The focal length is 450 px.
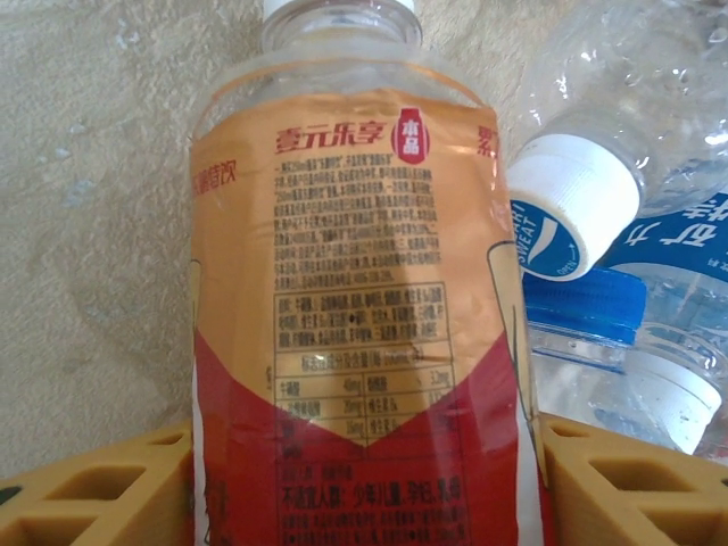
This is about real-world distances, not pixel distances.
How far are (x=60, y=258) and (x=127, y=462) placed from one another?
0.136 feet

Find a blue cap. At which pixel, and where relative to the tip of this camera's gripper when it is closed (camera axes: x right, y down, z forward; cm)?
[586,302], offset (5.7, -2.6, 1.8)

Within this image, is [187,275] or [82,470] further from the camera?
[187,275]

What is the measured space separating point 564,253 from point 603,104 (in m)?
0.044

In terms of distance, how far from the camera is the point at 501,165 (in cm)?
7.0

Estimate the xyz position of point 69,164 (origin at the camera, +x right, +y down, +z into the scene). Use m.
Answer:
(-0.056, -0.020, 0.085)

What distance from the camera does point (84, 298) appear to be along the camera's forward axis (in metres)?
0.088

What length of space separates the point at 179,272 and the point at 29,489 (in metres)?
0.046

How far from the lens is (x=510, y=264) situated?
0.065m

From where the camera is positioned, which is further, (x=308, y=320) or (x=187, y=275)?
(x=187, y=275)

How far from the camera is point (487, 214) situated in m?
0.064

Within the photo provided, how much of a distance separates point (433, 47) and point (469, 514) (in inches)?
4.53

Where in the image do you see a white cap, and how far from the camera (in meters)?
(575,205), 0.092 meters

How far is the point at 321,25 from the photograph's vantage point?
2.96 inches

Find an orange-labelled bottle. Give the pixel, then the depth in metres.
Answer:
(353, 284), 0.056 metres

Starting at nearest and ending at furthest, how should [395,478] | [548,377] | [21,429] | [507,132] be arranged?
[395,478], [21,429], [548,377], [507,132]

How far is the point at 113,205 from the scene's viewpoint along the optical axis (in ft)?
0.291

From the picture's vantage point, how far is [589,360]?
116 mm

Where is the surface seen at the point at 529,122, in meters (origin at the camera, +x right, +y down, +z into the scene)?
(0.055, -0.048, 0.143)

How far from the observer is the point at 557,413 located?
0.114 metres
